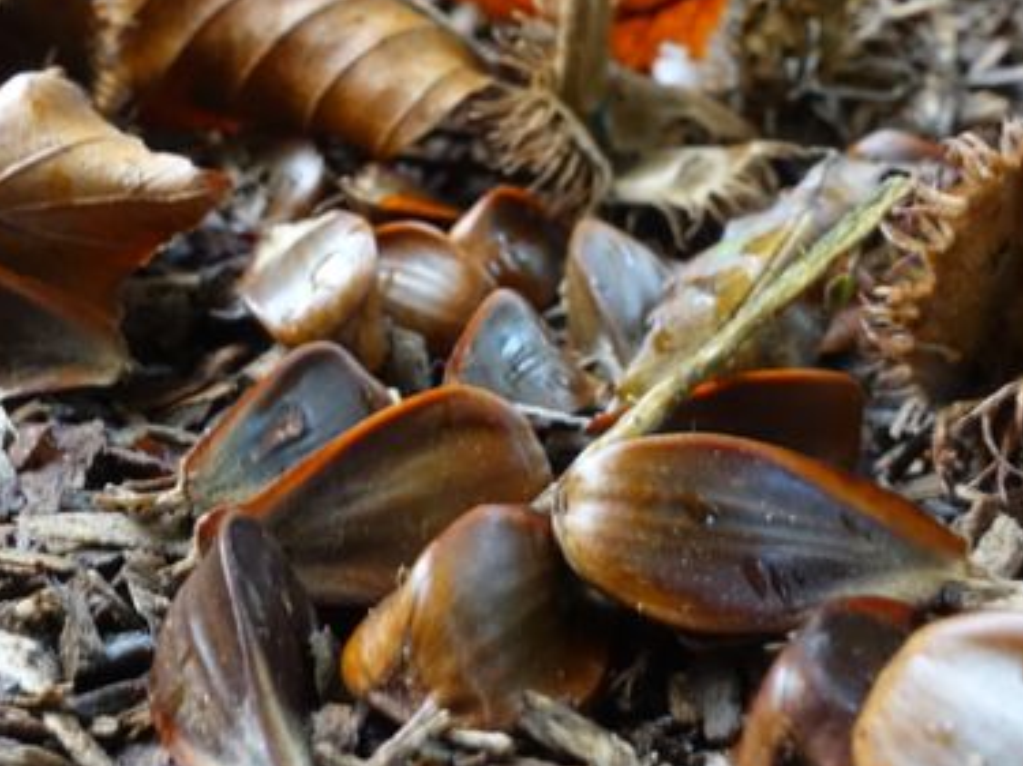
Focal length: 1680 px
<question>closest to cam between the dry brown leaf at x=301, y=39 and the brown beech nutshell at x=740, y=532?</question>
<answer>That would be the brown beech nutshell.</answer>
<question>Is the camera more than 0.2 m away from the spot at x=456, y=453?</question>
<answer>No</answer>
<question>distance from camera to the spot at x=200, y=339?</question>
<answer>I'd estimate 10.4 cm.</answer>
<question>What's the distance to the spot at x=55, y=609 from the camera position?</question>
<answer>Looks like 7.9 cm.</answer>
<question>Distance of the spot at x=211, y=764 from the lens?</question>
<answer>Looks like 6.9 cm.</answer>
